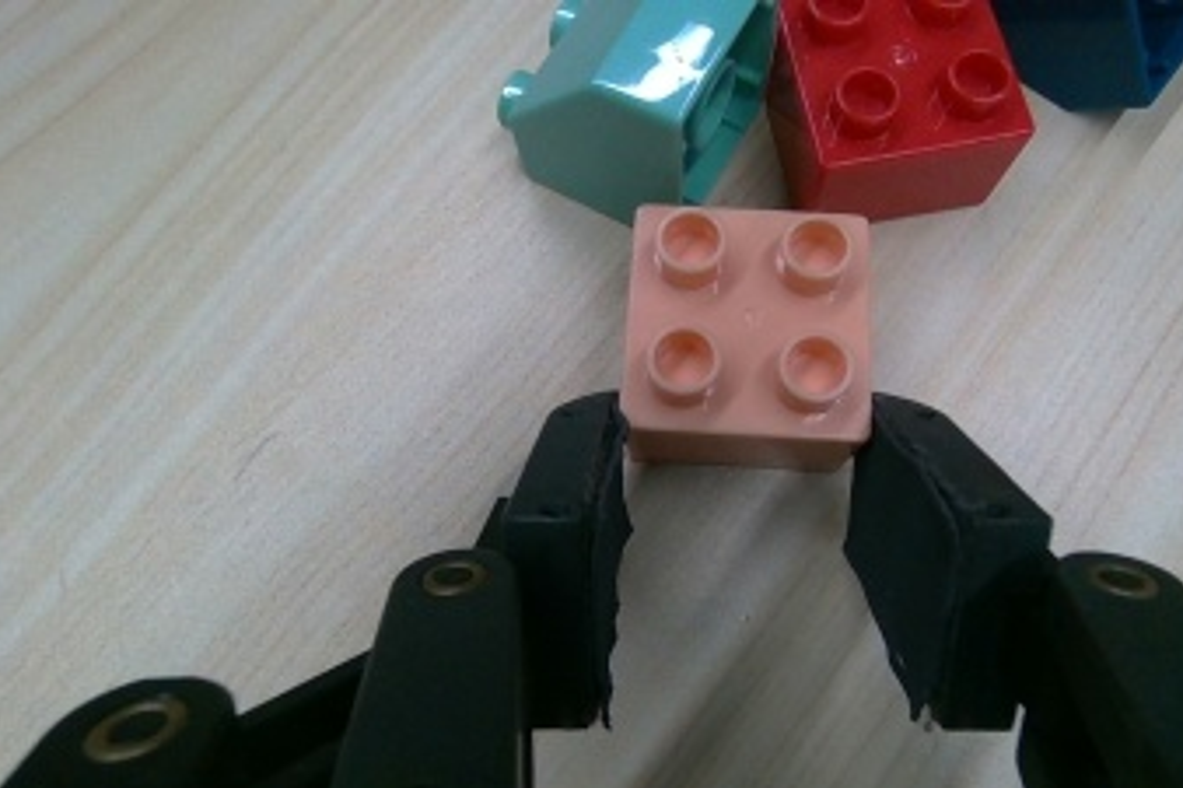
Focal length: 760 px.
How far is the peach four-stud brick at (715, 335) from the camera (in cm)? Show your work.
True size ≈ 2.7 cm
Opposite edges: (629, 331), (871, 344)
Size in the image = √((871 − 629)² + (344 − 331)²) = 242 px
Distance = focal length × true size ÷ size in the image = 760 × 2.7 ÷ 242 = 8.5 cm
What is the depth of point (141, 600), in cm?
11.0
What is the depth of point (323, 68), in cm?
13.3
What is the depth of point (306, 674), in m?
0.11
